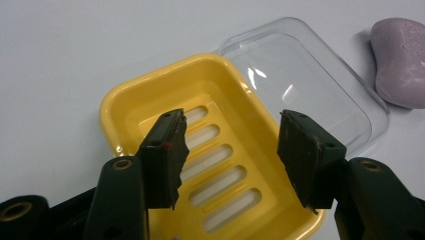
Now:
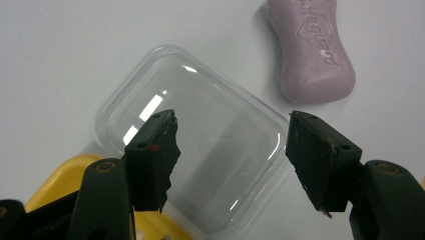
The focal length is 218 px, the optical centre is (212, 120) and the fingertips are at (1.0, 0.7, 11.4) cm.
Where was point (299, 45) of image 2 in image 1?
[403, 53]
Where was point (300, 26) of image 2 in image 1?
[405, 42]
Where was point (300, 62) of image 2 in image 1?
[403, 64]
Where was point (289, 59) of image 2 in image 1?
[391, 62]
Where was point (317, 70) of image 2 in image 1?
[418, 73]
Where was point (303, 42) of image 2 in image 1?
[407, 52]
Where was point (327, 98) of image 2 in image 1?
[420, 102]
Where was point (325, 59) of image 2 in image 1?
[424, 68]
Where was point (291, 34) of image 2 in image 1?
[396, 46]
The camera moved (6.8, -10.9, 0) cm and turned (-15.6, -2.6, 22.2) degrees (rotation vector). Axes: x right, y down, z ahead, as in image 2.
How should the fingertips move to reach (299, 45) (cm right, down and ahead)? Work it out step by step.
In image 1: (403, 53)
Lens distortion: small
With the camera's turn undone = (403, 53) rotated by (15.6, 2.6, -22.2) degrees = (399, -116)
Parallax in y = -116 - 45 = -161 px
Pixels from centre = -116 - 120 = -236 px
Depth = (focal length × move down - pixels from centre × move ahead) / parallax = (218 × (-10.9) - (-236) × 0) / (-161) = (-2376.2 - 0) / (-161) = -2376.2 / (-161) = 14.8 cm
Right of the camera = (x - centre x) × depth / focal length = (299 - 212) × 14.8 / 218 = 5.9 cm
Down from the camera = (y - centre y) × depth / focal length = (45 - 120) × 14.8 / 218 = -5.1 cm
From the fingertips = (right, down, depth) - fingertips = (5.9, -5.1, 14.8) - (1.0, 0.7, 11.4) = (4.9, -5.8, 3.4) cm
Between the fingers? no
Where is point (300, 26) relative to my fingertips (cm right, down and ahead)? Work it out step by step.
In image 1: (405, 42)
Lens distortion: small
With the camera's turn undone = (405, 42) rotated by (15.6, 2.6, -22.2) degrees = (399, -133)
Parallax in y = -133 - 26 = -159 px
Pixels from centre = -133 - 120 = -253 px
Depth = (focal length × move down - pixels from centre × move ahead) / parallax = (218 × (-10.9) - (-253) × 0) / (-159) = (-2376.2 - 0) / (-159) = -2376.2 / (-159) = 14.9 cm
Right of the camera = (x - centre x) × depth / focal length = (300 - 212) × 14.9 / 218 = 6.0 cm
Down from the camera = (y - centre y) × depth / focal length = (26 - 120) × 14.9 / 218 = -6.4 cm
From the fingertips = (right, down, depth) - fingertips = (6.0, -6.4, 14.9) - (1.0, 0.7, 11.4) = (5.0, -7.1, 3.5) cm
Between the fingers? no
